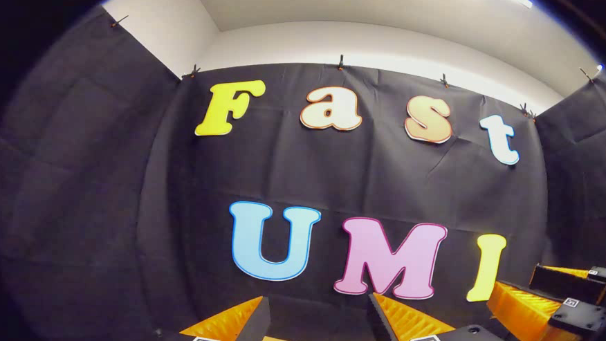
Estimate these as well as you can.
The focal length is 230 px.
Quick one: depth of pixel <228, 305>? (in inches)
28.0 in, roughly.
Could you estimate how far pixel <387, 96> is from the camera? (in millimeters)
That's 896 mm.
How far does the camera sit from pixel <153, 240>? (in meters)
0.784 m from the camera.
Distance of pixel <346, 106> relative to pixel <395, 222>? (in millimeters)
Somewhere around 574 mm.
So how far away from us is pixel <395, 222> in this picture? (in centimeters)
About 68.4 cm from the camera.
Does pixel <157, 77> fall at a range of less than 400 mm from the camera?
Nope.
